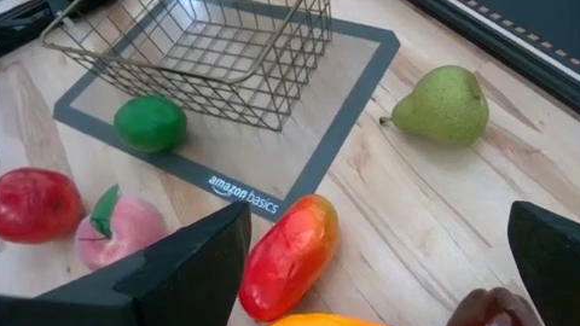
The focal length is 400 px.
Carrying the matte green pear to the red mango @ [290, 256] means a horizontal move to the left in the frame.
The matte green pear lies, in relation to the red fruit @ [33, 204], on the right side of it in the image.
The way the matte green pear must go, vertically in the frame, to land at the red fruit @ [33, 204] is down.
